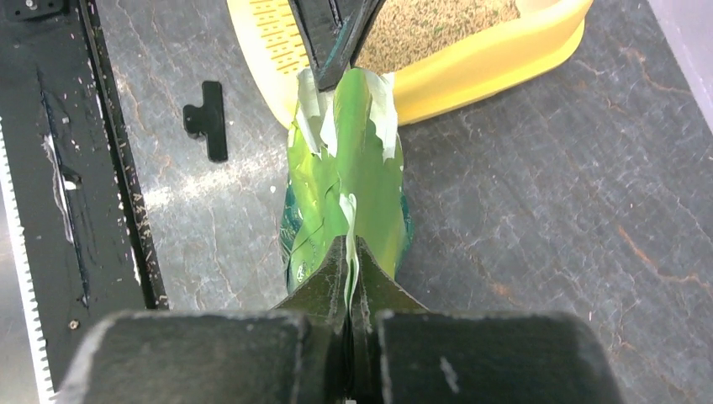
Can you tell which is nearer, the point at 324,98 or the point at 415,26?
the point at 324,98

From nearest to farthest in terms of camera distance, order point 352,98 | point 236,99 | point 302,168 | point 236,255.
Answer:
1. point 352,98
2. point 302,168
3. point 236,255
4. point 236,99

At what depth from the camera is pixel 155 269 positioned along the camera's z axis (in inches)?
16.43

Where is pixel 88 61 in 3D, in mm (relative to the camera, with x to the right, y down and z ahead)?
(-334, -178, 450)

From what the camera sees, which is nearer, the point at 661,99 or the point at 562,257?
the point at 562,257

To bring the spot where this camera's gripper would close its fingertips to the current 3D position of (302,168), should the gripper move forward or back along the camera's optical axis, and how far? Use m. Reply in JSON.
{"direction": "forward", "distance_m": 0.066}

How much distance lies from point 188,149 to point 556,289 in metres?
0.470

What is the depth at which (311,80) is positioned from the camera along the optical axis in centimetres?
22.8

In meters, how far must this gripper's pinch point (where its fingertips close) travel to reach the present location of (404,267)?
0.286

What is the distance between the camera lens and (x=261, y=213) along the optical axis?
0.428 m

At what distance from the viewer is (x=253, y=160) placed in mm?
438

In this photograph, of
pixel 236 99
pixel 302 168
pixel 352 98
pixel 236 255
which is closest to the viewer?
pixel 352 98

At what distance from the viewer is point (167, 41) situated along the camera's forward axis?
0.459m

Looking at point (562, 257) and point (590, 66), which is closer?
point (562, 257)

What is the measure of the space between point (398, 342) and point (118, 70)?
545mm

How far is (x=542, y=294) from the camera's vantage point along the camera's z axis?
1.388ft

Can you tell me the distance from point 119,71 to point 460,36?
43.1 cm

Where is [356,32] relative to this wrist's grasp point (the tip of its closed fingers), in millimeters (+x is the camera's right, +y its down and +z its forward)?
(3, -119, 65)

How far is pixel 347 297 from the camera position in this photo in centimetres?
8.8

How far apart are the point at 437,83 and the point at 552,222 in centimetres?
23.2

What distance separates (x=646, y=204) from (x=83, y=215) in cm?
67.9

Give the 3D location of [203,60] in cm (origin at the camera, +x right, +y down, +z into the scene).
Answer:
(-19.1, -18.0, 45.6)

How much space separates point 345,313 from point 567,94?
0.501 m

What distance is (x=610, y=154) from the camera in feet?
1.483

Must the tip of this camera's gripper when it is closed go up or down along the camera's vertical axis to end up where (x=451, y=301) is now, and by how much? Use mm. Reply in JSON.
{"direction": "down", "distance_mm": 97}

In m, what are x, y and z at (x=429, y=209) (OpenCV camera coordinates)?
(0.089, 0.008, 0.435)

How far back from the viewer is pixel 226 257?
1.376 ft
